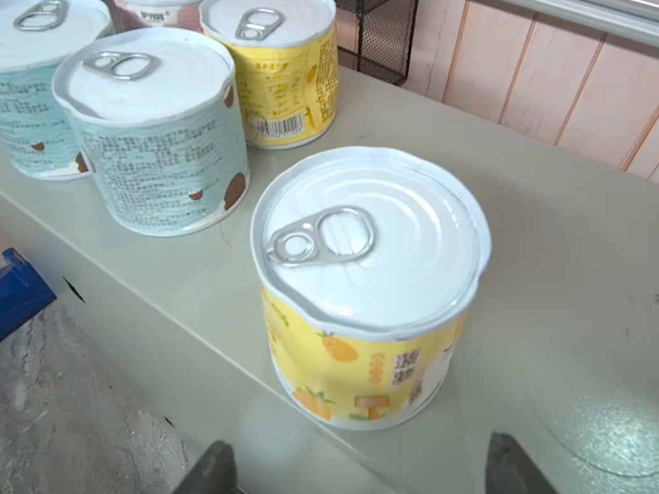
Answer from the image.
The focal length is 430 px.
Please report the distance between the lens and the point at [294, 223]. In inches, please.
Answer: 5.3 inches.
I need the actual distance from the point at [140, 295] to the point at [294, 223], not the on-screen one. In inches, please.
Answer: 3.8 inches.
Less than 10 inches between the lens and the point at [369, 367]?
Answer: Yes.
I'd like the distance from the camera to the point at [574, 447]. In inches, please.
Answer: 6.0 inches.
